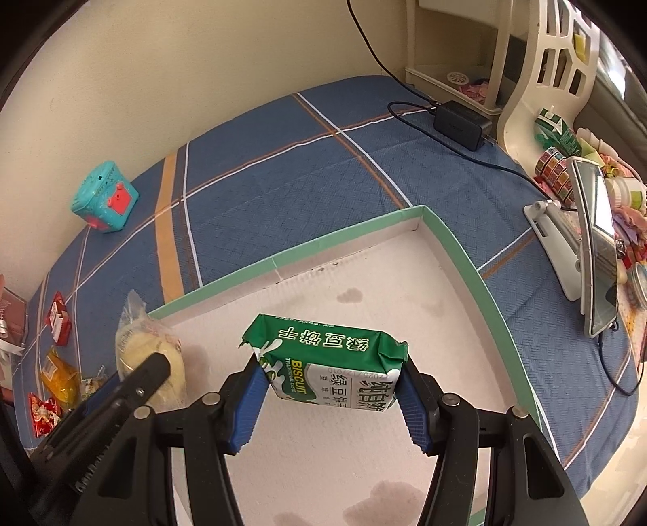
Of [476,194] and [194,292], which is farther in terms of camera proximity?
[476,194]

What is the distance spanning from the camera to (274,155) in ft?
0.844

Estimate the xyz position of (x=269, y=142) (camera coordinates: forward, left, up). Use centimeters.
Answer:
(27.1, 7.3, 17.9)

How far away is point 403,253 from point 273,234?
4.42 inches

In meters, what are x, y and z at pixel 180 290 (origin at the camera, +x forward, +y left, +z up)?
(0.205, 0.139, -0.005)

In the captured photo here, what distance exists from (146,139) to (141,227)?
0.198 meters

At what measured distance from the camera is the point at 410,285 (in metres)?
0.181

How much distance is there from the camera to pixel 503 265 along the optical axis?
17.8cm

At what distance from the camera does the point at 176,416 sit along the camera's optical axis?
6.8 centimetres

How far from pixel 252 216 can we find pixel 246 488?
0.777 ft

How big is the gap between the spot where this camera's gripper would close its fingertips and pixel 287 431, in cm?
7.4

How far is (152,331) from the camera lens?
0.459ft

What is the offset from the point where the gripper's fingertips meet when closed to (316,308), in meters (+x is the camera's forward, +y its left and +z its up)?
(0.054, 0.010, 0.019)

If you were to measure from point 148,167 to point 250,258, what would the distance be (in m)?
0.341

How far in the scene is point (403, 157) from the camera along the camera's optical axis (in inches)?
9.33

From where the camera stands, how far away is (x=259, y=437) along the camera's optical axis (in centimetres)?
15.0

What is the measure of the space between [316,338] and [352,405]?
39 millimetres

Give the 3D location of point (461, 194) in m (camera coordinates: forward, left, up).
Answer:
(0.211, -0.133, 0.090)

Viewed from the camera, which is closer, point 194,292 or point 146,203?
point 194,292

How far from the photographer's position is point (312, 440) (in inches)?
5.76

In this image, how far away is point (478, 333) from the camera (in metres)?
0.160

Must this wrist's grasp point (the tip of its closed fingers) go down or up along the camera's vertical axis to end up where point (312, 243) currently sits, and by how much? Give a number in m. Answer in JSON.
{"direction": "up", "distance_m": 0.068}

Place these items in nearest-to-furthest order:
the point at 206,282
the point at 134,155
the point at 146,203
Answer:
the point at 206,282, the point at 146,203, the point at 134,155

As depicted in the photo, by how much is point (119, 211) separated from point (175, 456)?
31.9 centimetres

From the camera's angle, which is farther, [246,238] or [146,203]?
[146,203]

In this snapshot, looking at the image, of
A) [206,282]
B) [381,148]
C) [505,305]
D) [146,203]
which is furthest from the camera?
[146,203]

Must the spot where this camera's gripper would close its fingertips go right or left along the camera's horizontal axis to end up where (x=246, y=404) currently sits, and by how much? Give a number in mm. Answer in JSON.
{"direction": "left", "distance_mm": 31}
